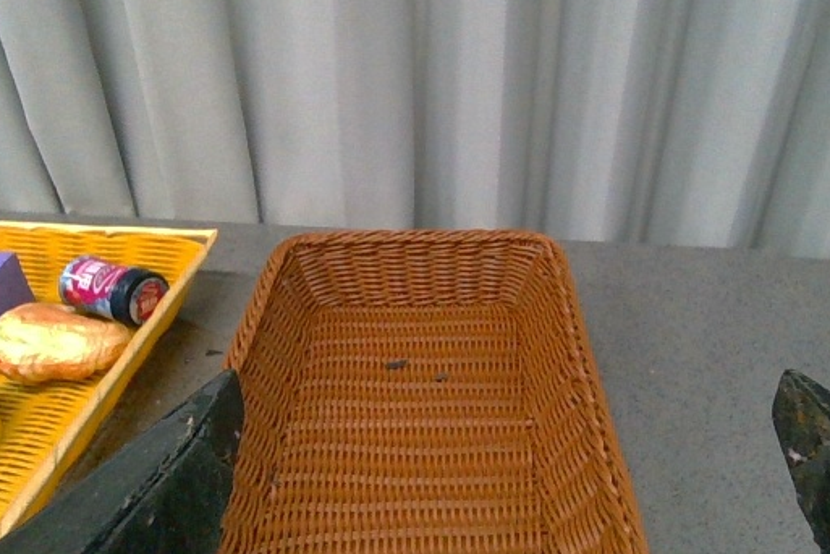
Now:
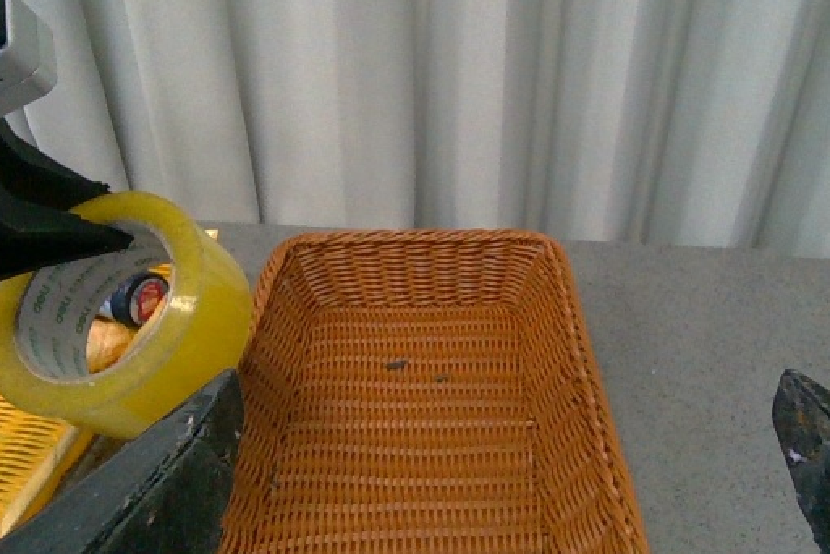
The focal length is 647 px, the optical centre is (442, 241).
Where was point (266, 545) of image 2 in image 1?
[266, 544]
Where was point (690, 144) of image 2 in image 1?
[688, 145]
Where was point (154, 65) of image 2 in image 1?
[154, 65]
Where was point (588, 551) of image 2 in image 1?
[587, 550]
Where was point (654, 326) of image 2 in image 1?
[653, 326]
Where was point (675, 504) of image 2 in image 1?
[674, 503]
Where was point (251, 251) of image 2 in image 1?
[251, 252]
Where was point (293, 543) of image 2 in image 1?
[293, 542]
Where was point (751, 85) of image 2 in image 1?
[749, 85]
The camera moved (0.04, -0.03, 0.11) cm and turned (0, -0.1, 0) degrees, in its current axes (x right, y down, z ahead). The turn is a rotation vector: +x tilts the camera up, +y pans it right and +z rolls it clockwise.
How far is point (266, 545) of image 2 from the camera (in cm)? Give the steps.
In image 1: (266, 544)
Lens distortion: small
Without the rotation = (266, 544) rotated by (0, 0.1, 0) degrees = (267, 544)
Shift in x = 267 - 266 = 1 px, too small to triangulate
Estimated depth ≈ 36.6 cm
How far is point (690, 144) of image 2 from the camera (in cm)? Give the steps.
In image 1: (688, 145)
Lens distortion: small
Without the rotation = (688, 145) rotated by (0, 0.1, 0) degrees = (689, 145)
Shift in x = 689 - 690 = -1 px, too small to triangulate
Estimated depth ≈ 66.3 cm
